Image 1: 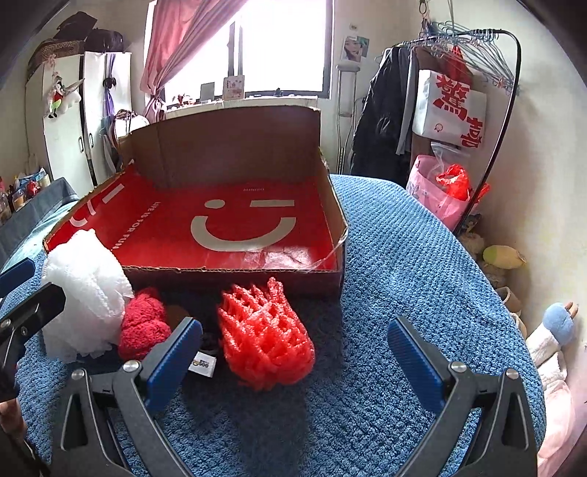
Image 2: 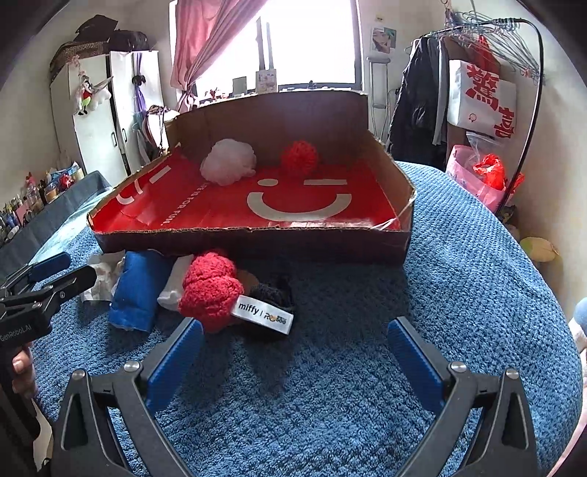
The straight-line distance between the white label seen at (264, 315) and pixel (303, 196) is 20.2 cm.
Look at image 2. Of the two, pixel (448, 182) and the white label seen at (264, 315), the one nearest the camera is the white label seen at (264, 315).
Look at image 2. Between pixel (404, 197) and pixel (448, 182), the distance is 28.1 cm.
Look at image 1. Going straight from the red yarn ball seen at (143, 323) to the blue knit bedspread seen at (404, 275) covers 22.9 cm.
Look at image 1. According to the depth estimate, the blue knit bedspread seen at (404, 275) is 21.1 cm from the camera.
